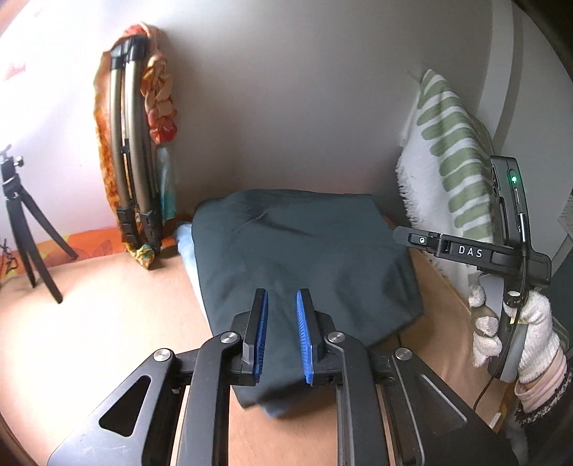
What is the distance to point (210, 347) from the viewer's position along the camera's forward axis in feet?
0.226

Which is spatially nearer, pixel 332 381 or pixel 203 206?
pixel 332 381

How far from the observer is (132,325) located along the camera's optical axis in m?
0.186

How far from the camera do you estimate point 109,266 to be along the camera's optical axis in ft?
0.752

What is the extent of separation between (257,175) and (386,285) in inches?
10.62

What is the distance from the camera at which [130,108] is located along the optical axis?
159 millimetres

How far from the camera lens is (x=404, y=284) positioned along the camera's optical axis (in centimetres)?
21.5

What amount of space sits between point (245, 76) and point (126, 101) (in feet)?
0.576

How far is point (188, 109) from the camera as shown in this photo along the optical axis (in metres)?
0.254

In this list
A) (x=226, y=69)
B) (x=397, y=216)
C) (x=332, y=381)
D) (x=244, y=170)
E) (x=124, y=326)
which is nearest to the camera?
(x=332, y=381)

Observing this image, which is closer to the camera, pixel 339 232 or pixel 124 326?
pixel 124 326

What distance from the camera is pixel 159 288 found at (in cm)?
23.7

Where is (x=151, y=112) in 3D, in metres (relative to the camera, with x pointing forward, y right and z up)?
(0.186, -0.152, 0.147)

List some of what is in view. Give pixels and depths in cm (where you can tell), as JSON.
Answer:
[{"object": "small tripod", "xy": [22, 229]}, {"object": "light blue cloth", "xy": [184, 244], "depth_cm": 26.2}, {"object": "dark teal pants", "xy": [304, 251], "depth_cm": 24.1}]

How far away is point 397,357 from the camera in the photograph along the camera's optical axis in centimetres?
6.2

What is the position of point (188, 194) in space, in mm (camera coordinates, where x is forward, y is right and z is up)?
(335, -158, 75)

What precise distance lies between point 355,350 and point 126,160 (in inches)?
11.79

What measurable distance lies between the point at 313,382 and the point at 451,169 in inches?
19.39
